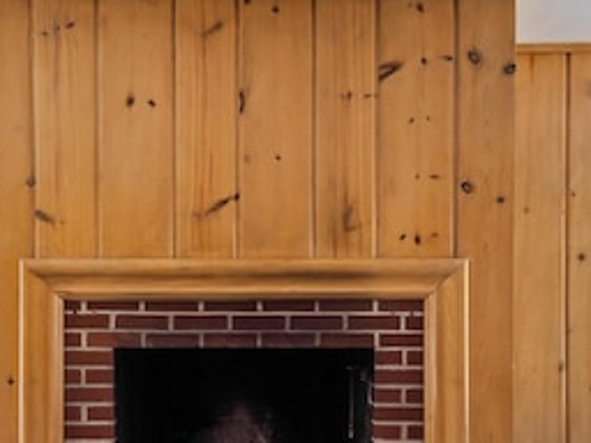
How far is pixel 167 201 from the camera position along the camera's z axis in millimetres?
2614

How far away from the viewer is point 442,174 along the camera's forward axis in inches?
107

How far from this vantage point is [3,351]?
2.51 meters

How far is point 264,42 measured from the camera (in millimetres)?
2724

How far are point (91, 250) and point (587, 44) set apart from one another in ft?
7.67

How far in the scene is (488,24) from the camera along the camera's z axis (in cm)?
280

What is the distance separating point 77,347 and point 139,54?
3.48 ft

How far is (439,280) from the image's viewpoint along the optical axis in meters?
2.65

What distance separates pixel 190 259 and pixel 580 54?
6.70ft

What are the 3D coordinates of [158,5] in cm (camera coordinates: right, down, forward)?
(-49, -75, 271)

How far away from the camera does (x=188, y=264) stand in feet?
8.38

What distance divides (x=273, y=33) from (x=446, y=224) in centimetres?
92

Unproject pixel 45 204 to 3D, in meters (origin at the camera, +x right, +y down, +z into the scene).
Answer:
(-0.89, -0.06, 2.58)

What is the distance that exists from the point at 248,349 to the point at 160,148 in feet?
2.70

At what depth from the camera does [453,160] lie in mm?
2727

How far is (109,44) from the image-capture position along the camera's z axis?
2678mm

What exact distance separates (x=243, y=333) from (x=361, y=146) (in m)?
0.78

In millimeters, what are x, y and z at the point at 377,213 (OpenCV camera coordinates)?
(284, -18, 2672)
